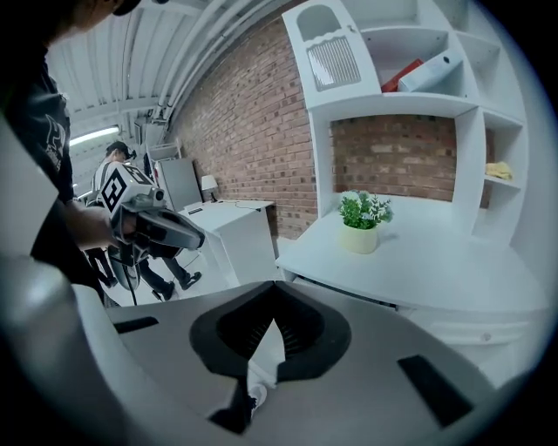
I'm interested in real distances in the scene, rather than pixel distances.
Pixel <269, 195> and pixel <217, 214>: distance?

495mm

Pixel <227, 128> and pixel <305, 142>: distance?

911mm

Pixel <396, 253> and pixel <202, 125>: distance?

2235mm

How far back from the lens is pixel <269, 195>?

1192mm

